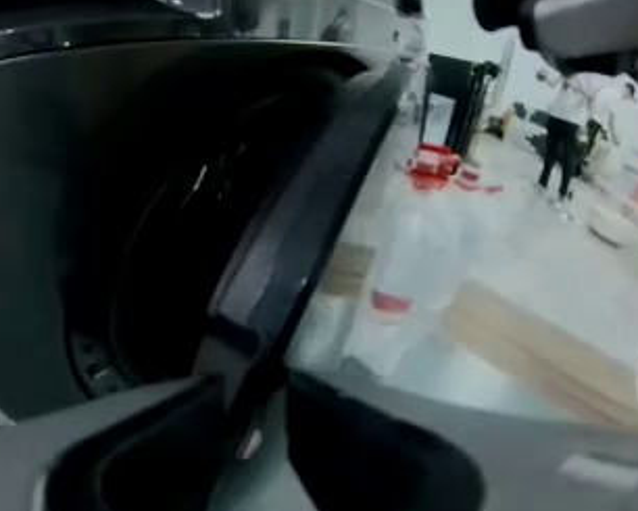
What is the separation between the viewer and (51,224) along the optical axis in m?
0.127

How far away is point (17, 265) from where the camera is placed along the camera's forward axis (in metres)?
0.121

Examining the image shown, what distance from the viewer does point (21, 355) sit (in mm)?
145

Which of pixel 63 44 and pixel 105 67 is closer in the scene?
pixel 63 44

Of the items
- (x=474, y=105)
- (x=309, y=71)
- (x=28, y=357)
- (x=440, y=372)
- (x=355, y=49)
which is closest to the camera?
(x=28, y=357)

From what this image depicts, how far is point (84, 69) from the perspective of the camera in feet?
0.338

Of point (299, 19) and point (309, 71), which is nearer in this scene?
point (299, 19)

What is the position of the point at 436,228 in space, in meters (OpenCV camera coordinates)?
(0.247, -0.053, 0.661)

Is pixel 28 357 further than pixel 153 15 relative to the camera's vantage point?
Yes

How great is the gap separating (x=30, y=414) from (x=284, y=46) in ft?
1.121

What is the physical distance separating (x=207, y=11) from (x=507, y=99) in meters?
4.966

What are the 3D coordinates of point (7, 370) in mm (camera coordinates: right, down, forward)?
(-199, 85, 140)

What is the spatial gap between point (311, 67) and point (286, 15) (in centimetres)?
5.1

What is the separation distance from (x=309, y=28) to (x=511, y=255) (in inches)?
59.63

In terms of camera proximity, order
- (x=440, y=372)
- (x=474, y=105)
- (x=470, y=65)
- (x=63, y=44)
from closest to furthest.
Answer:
(x=63, y=44) → (x=440, y=372) → (x=470, y=65) → (x=474, y=105)

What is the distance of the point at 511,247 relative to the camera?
1470 millimetres

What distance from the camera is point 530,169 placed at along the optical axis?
3.370 metres

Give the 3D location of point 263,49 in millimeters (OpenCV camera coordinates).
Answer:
(-31, -135, 178)

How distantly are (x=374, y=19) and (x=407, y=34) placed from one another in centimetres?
9.8

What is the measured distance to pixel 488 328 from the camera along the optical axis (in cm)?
95.6

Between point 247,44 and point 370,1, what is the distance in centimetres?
15.7

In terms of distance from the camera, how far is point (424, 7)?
304 millimetres

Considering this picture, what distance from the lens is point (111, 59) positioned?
11.0 cm
